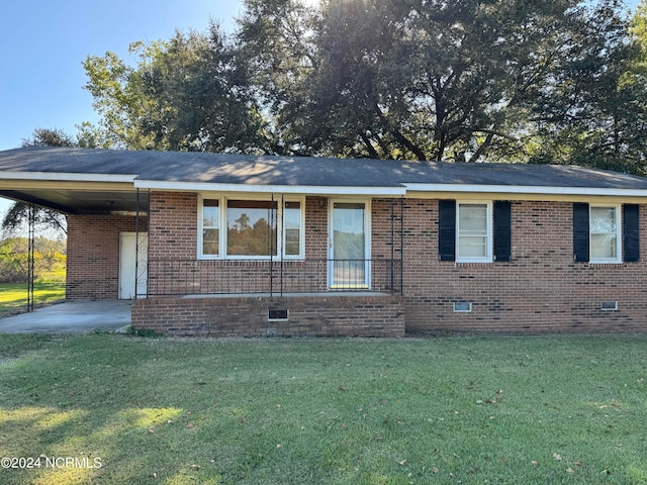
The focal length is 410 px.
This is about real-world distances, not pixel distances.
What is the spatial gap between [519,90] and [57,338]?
1790 cm

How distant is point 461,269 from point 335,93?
1030 centimetres

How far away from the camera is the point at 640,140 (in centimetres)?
1538

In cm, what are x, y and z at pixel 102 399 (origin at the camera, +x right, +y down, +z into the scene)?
(-227, 162, 422)

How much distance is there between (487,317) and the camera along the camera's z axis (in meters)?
8.80

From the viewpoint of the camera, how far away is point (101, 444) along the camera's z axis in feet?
10.6

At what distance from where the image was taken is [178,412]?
153 inches

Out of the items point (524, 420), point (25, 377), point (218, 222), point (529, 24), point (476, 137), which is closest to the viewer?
point (524, 420)

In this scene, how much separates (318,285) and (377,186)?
2.43 meters

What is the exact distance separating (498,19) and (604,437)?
15057mm

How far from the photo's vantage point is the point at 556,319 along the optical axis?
8.94 meters

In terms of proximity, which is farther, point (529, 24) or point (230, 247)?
point (529, 24)

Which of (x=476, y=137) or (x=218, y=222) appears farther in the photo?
(x=476, y=137)

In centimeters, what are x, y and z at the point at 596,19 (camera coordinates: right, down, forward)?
(1075, -876, 1611)

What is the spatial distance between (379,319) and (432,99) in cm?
1334

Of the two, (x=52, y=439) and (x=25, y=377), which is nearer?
(x=52, y=439)

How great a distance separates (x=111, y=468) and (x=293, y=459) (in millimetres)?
1281

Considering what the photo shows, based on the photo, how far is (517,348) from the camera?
6961 mm

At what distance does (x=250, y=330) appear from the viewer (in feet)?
24.7

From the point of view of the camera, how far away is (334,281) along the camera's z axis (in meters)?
8.81

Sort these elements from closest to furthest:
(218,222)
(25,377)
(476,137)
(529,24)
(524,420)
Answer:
(524,420)
(25,377)
(218,222)
(529,24)
(476,137)

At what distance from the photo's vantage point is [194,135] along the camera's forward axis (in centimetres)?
1708

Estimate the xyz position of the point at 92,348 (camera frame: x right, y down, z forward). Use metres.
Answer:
(-3.54, 1.62, 6.27)
